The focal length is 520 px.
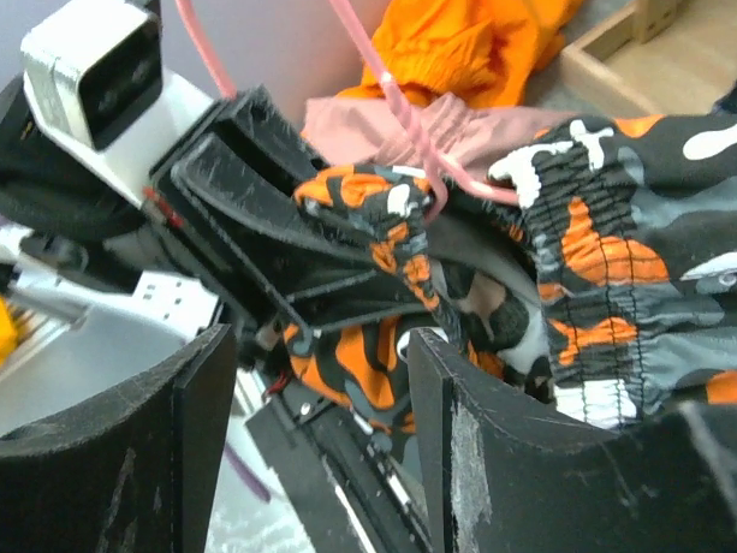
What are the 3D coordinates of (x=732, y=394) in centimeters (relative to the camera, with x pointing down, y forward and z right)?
(3.1, 14.2, 9.6)

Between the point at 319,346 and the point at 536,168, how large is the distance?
0.149 m

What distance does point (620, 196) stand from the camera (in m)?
0.148

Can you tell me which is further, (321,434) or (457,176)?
(321,434)

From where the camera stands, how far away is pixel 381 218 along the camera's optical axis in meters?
0.182

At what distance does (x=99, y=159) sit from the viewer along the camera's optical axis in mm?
190

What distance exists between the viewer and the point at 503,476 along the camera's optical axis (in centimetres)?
6.2

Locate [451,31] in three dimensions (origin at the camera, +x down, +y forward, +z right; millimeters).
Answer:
(-289, 618, 97)

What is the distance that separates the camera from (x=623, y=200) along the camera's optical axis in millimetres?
148

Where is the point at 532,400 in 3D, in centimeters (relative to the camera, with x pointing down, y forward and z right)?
(2.2, 9.2, 2.8)

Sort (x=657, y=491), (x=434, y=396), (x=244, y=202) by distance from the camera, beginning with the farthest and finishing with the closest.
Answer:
(x=244, y=202)
(x=434, y=396)
(x=657, y=491)

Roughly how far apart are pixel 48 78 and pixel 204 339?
11.0cm

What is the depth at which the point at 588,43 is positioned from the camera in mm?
643

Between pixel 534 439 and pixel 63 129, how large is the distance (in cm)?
19.2

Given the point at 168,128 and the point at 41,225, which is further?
the point at 41,225

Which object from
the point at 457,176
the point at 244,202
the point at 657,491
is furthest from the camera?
the point at 244,202

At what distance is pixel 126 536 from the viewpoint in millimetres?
73

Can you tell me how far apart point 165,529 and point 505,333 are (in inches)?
5.69

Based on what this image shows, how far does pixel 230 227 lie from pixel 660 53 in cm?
66.1

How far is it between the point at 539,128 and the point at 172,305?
441 millimetres

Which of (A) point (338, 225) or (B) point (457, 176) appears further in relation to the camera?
(A) point (338, 225)

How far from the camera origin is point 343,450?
1.903 feet

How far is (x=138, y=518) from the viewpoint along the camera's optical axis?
3.04 inches
